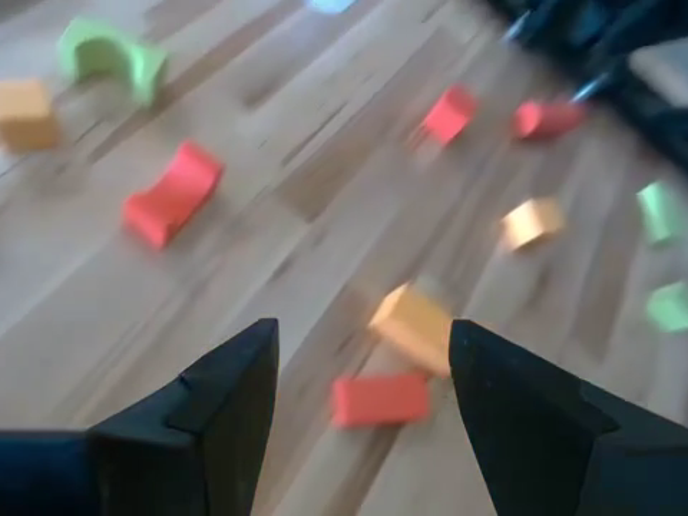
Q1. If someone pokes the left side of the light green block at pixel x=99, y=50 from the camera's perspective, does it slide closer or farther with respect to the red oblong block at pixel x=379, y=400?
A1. closer

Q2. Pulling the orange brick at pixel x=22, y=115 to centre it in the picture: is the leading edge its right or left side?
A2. right

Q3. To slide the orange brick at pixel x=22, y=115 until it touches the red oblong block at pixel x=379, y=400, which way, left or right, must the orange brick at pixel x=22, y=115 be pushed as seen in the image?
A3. right

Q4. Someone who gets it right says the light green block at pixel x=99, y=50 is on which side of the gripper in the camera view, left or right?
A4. left

